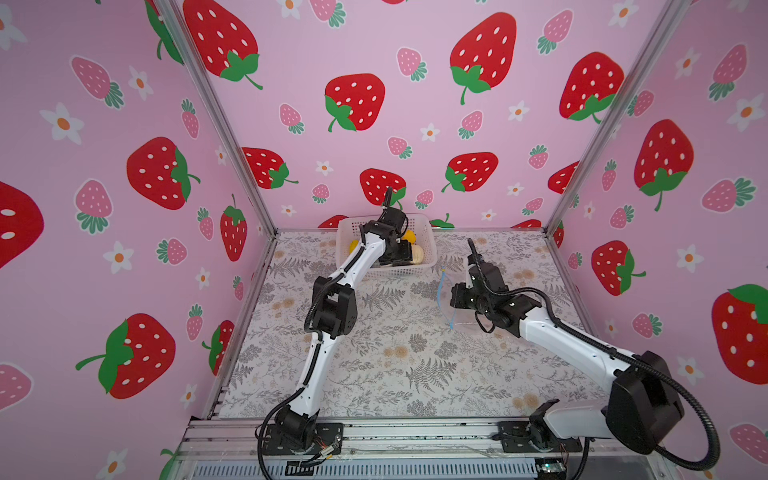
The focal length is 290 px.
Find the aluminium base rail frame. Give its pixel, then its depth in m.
(212, 449), 0.744 m
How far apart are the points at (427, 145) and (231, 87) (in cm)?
60.8
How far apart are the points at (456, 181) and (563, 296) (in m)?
0.565
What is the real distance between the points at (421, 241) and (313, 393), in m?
0.684
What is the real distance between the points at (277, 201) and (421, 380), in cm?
85.5
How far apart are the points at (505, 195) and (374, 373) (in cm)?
82.6
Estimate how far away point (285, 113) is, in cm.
90.6
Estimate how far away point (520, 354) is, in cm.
90.4
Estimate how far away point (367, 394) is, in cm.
82.8
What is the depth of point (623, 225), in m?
0.871
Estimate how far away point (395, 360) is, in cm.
89.2
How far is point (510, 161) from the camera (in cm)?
104.6
